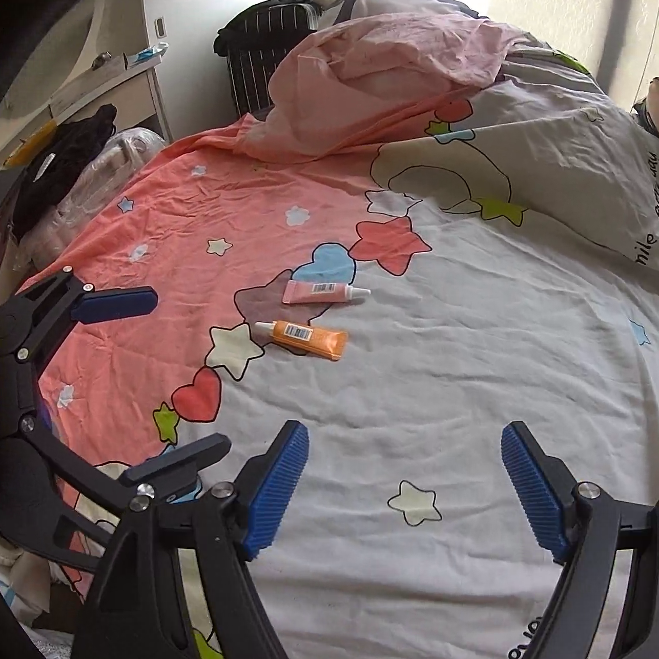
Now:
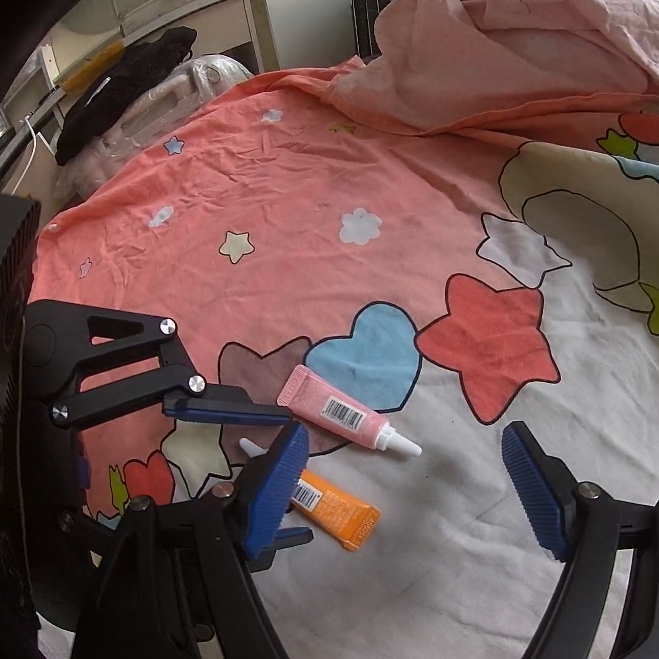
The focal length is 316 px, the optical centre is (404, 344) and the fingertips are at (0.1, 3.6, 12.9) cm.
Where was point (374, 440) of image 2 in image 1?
[345, 292]
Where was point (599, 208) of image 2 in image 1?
[435, 169]
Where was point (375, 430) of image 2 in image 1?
[343, 287]
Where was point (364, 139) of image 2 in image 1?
[279, 170]
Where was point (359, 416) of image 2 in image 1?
[333, 285]
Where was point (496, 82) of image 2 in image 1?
[357, 114]
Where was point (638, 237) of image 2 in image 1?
[463, 176]
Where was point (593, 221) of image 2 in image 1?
[433, 177]
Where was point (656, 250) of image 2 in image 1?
[477, 179]
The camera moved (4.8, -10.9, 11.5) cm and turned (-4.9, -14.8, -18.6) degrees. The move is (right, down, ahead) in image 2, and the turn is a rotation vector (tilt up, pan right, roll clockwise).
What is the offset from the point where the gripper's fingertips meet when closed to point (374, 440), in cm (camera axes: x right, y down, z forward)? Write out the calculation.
Same point in image 1: (345, 292)
Lens distortion: small
Without the rotation = (345, 292) rotated by (4.9, 14.8, 18.6) degrees = (450, 261)
Shift in y = 261 − 440 = -179 px
Pixels from centre = 261 − 344 = -83 px
Depth = (focal length × move down − pixels from centre × move ahead) ÷ shift = (316 × (-10.9) − (-83) × 11.5) ÷ (-179) = (-3444.4 − (-954.5)) ÷ (-179) = -2489.9 ÷ (-179) = 13.9 cm
Right of the camera ≈ -1.4 cm
Down from the camera ≈ 4.4 cm
Offset = (right, down, depth) − fingertips = (-1.4, 4.4, 13.9) − (0.1, 3.6, 12.9) = (-1.5, 0.8, 1.0) cm
Between the fingers? maybe
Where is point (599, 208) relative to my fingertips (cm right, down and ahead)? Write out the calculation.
Same point in image 1: (435, 169)
Lens distortion: too large to triangulate
Estimated depth ≈ 18.7 cm
Right of the camera ≈ 14.6 cm
Down from the camera ≈ -10.2 cm
Offset = (right, down, depth) − fingertips = (14.6, -10.2, 18.7) − (0.1, 3.6, 12.9) = (14.5, -13.8, 5.8) cm
Between the fingers? no
